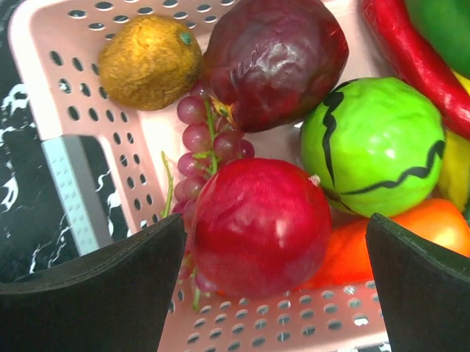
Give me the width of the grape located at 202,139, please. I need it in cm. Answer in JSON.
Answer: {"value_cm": 1.7}
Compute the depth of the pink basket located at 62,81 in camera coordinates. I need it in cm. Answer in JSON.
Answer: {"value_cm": 17.2}
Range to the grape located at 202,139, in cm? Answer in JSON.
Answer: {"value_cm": 20.6}
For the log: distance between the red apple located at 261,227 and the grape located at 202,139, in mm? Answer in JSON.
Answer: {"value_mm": 94}
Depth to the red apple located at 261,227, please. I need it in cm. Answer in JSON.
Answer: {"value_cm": 13.5}
